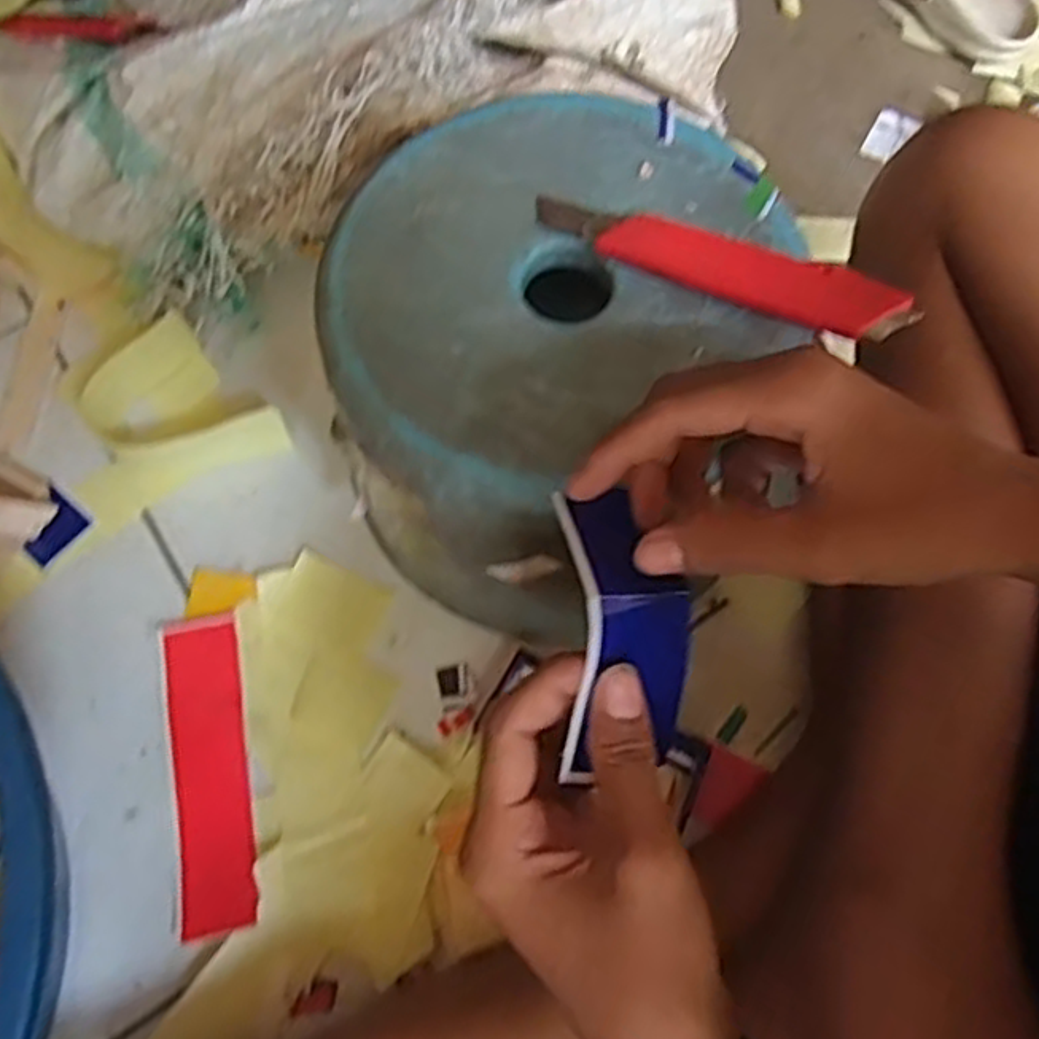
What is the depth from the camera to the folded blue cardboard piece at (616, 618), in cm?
34.5
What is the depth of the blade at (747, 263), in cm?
44.0
